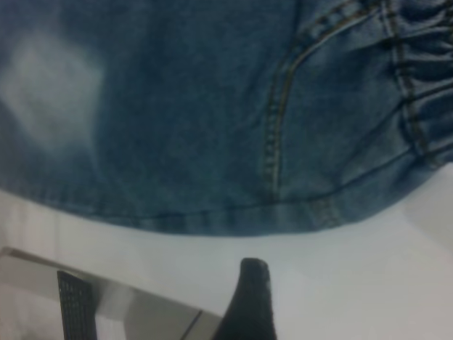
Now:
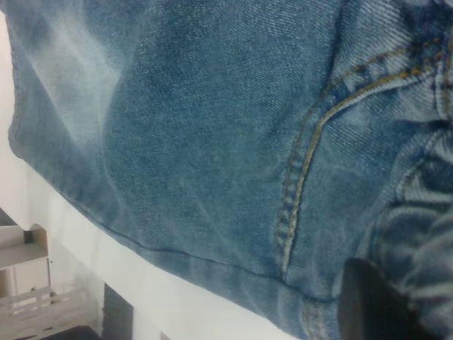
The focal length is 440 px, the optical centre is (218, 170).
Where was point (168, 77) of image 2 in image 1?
[155, 62]
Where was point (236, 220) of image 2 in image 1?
[227, 168]
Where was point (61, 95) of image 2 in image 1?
[32, 110]
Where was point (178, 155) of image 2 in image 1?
[167, 128]
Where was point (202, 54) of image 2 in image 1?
[184, 38]
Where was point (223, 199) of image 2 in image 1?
[214, 154]
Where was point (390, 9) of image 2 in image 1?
out of view
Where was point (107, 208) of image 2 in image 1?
[96, 198]
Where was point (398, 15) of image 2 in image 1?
out of view
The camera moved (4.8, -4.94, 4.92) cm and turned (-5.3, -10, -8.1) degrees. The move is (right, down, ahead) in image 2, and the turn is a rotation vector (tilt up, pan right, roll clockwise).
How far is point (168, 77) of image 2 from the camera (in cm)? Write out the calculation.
Match in image 1: (155, 62)
Lens distortion: small
Without the rotation = (155, 62) rotated by (5.3, 10, 8.1) degrees = (250, 16)
Disparity in x = 250 - 168 = 82 px
Pixels from centre = 250 - 218 = 32 px
Depth = (focal length × move right - pixels from centre × move ahead) / disparity = (440 × 4.8 - 32 × 4.92) / 82 = (2112 - 157.44) / 82 = 1954.56 / 82 = 23.8 cm
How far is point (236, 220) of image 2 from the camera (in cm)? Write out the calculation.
Match in image 1: (227, 168)
Lens distortion: small
Without the rotation = (227, 168) rotated by (5.3, 10, 8.1) degrees = (308, 134)
Disparity in y = 134 - 220 = -86 px
Pixels from centre = 134 - 170 = -36 px
Depth = (focal length × move down - pixels from centre × move ahead) / disparity = (440 × (-4.94) - (-36) × 4.92) / (-86) = (-2173.6 - (-177.12)) / (-86) = -1996.48 / (-86) = 23.2 cm
